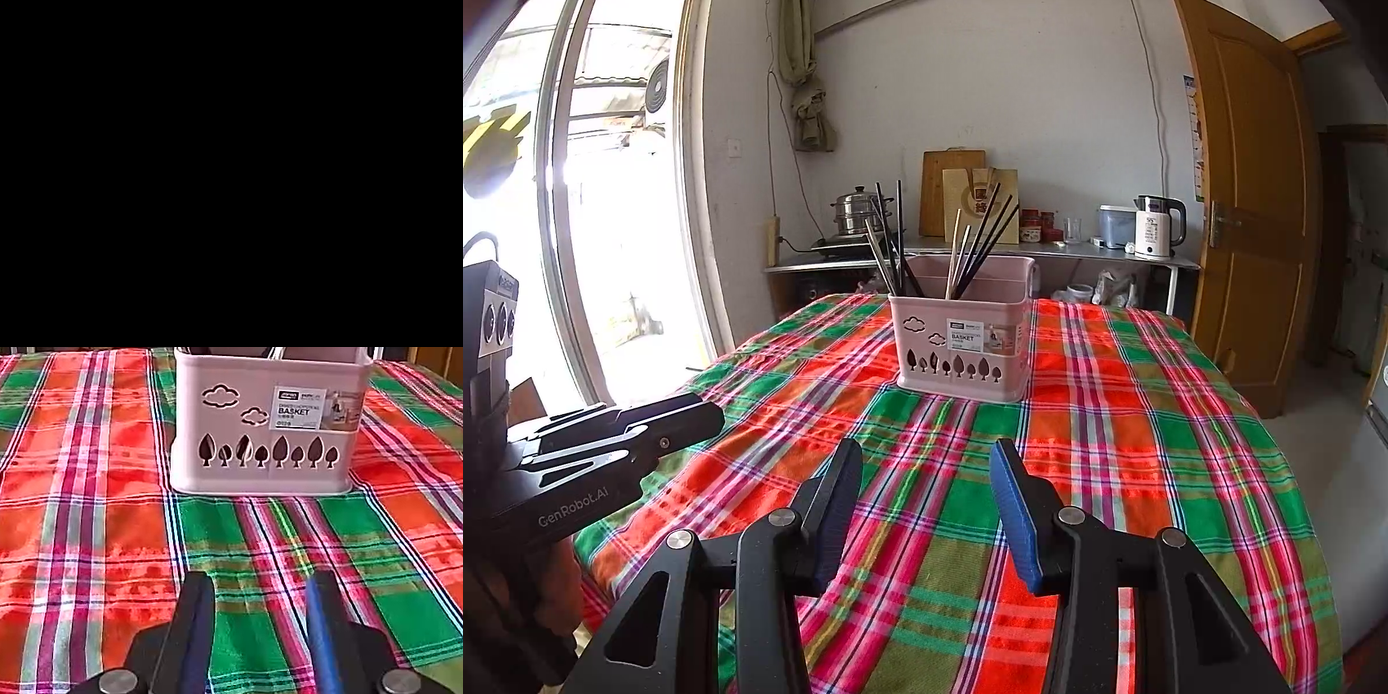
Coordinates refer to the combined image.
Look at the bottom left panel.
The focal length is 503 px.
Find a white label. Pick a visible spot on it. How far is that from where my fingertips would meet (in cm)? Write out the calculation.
Where the fingertips would meet: at (263, 587), depth ≈ 13.1 cm
White label: at (300, 408), depth ≈ 36.9 cm
Forward = object depth - fingertip depth = 36.9 - 13.1 = 23.8 cm
Right of the fingertips ≈ 2.6 cm
Down from the fingertips ≈ -7.0 cm
Distance = √(forward² + right² + down²) = √(23.8² + 2.6² + (-7.0)²) = 24.9 cm
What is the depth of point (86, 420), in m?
0.475
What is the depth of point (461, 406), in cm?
63.6
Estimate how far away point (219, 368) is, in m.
0.347
